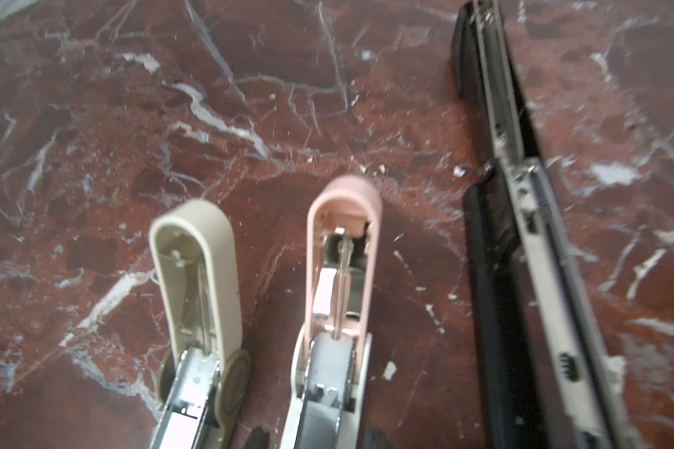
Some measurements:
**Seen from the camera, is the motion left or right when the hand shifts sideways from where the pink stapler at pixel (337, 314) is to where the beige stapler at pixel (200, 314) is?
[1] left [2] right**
[1] left

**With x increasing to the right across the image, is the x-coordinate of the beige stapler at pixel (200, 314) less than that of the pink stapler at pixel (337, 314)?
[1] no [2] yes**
[2] yes

